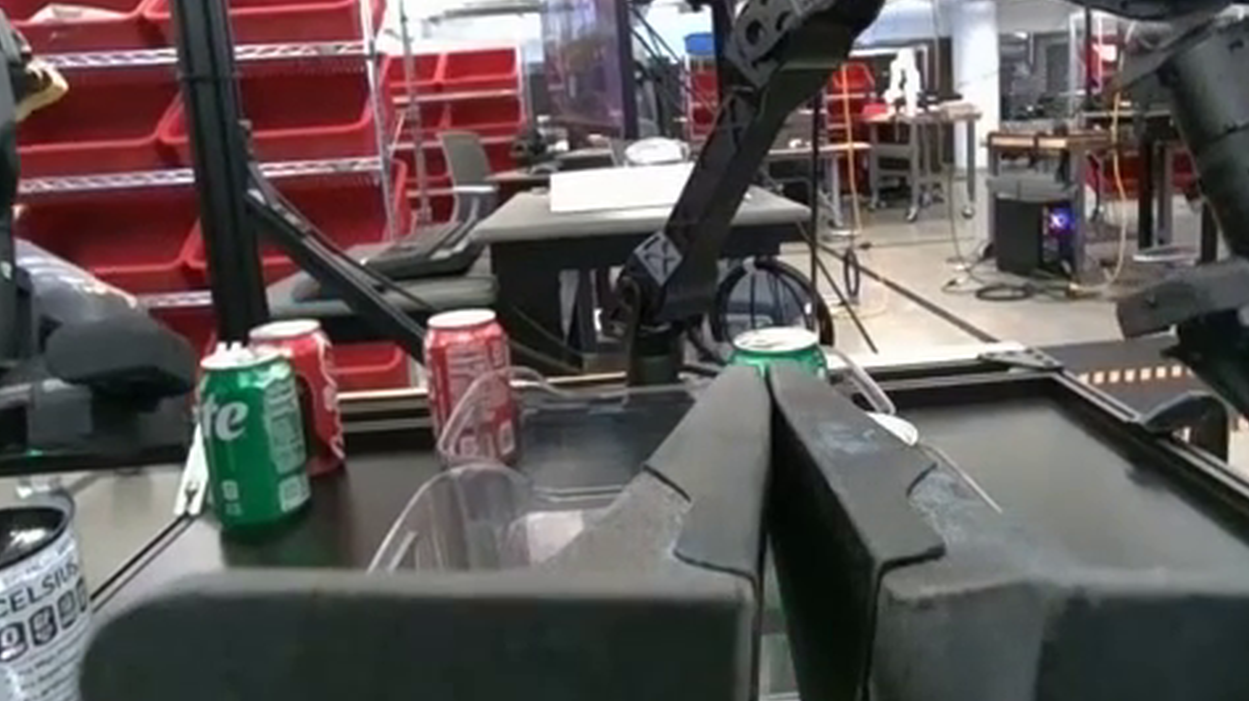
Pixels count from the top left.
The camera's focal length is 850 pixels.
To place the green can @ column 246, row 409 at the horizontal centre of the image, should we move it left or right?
right
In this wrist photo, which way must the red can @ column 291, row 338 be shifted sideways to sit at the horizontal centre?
right
